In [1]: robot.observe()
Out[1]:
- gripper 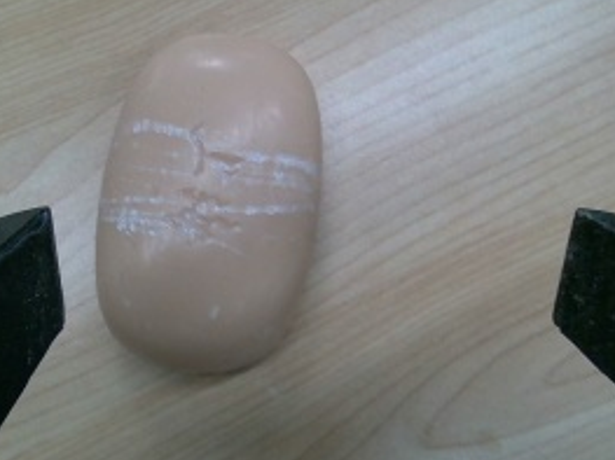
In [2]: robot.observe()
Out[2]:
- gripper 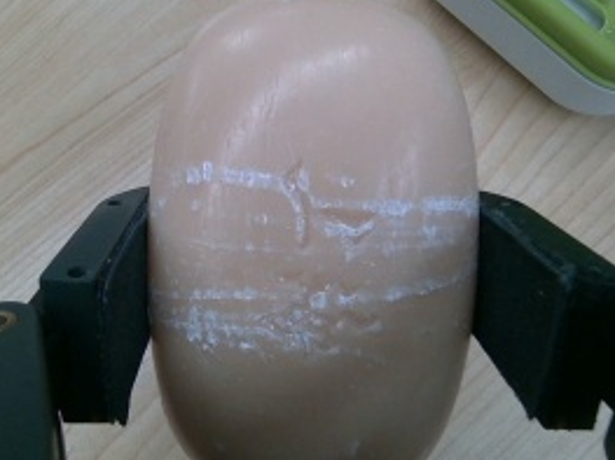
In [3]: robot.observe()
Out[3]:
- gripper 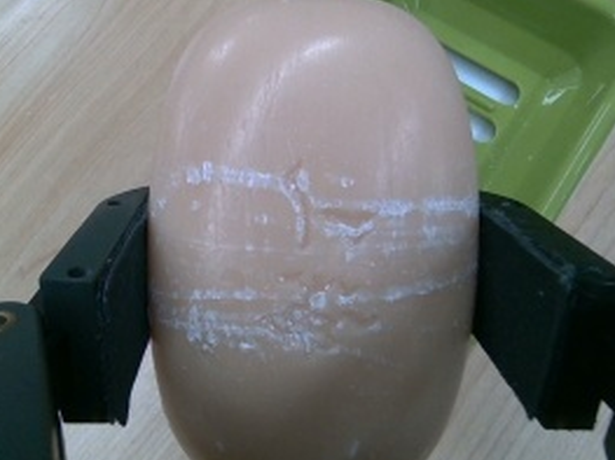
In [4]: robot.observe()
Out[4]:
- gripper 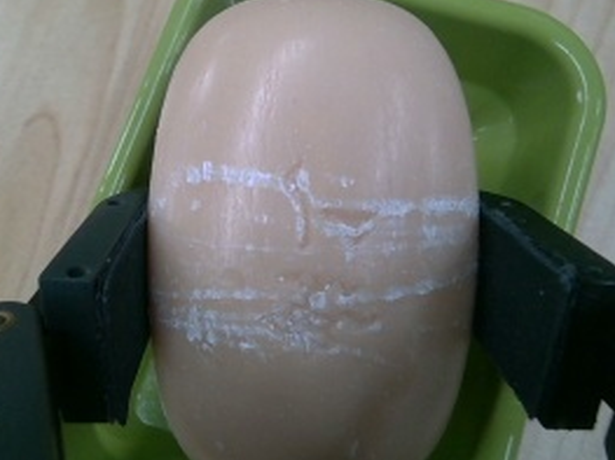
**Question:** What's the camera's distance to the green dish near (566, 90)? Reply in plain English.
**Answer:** In camera coordinates, the green dish near (566, 90) has a depth of 0.105 meters.

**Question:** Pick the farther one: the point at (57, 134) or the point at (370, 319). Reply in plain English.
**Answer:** Between the point at (57, 134) and the point at (370, 319), the more distant from the lens is the point at (57, 134).

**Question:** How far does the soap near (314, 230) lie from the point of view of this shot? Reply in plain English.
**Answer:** The z-distance from the camera to the soap near (314, 230) is 0.070 meters.

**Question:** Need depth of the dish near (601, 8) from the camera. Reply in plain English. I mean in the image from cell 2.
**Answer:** From the lens, the dish near (601, 8) is about 0.181 meters away.

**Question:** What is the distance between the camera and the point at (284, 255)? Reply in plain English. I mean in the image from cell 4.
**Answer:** The point at (284, 255) has a depth from the camera of 0.070 meters.

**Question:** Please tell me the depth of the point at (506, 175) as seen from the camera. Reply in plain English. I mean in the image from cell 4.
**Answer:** Judging by eye, the point at (506, 175) is 0.127 meters from the camera.

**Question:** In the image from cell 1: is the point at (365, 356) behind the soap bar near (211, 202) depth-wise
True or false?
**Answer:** true

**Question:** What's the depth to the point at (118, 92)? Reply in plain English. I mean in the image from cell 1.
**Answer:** The depth at the point at (118, 92) is 0.153 meters.

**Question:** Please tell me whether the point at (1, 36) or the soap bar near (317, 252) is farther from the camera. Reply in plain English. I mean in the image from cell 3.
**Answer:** Depth comparison of the point at (1, 36) and the soap bar near (317, 252): the farther is the point at (1, 36).

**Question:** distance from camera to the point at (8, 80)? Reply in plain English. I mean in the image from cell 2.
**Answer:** The distance from the camera to the point at (8, 80) comes out to 0.182 meters.

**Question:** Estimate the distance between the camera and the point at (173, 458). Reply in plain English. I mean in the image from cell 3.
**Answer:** Judging by eye, the point at (173, 458) is 0.171 meters from the camera.

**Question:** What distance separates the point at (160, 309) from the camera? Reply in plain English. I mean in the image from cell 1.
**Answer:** The camera is separated from the point at (160, 309) by 0.121 meters.

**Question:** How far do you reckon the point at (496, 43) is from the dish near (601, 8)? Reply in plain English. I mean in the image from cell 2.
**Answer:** Straight-line distance, the point at (496, 43) to the dish near (601, 8): 0.041 meters.

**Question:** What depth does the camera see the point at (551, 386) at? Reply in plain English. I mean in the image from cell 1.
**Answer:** The z-distance from the camera to the point at (551, 386) is 0.152 meters.

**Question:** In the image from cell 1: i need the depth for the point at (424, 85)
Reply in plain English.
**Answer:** The depth of the point at (424, 85) is 0.161 meters.

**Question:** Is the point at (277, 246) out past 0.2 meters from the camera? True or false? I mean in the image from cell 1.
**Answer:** false

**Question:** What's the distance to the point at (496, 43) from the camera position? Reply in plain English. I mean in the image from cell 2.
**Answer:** Seen from the camera, the point at (496, 43) lies at a depth of 0.172 meters.

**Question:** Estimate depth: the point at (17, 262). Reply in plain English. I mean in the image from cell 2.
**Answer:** The distance between the lens and the point at (17, 262) is 0.172 meters.

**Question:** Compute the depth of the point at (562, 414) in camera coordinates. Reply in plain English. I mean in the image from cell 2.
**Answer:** Relative to the camera, the point at (562, 414) sits at a depth of 0.074 meters.

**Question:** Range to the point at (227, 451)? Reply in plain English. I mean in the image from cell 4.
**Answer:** Seen from the camera, the point at (227, 451) lies at a depth of 0.075 meters.

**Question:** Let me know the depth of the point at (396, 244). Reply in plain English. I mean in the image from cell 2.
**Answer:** Along the camera's viewing axis, the point at (396, 244) is 0.071 meters out.

